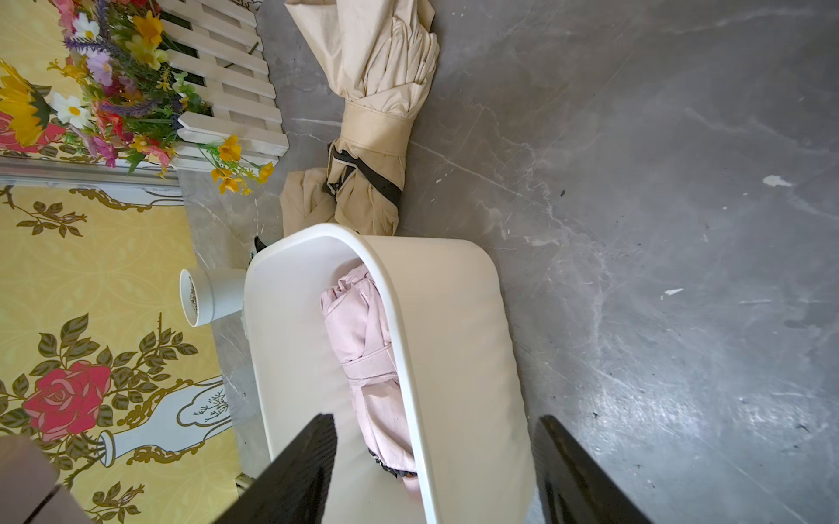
Am I, at my fingertips, closer than 4 centimetres to the white storage box at column 435, row 277?
no
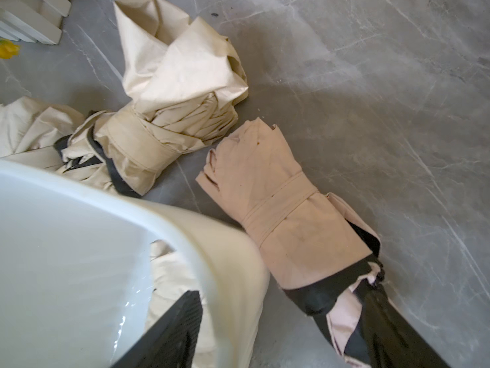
Am I, at my fingertips, closer than 3 centimetres to the beige umbrella at column 314, row 238?
no
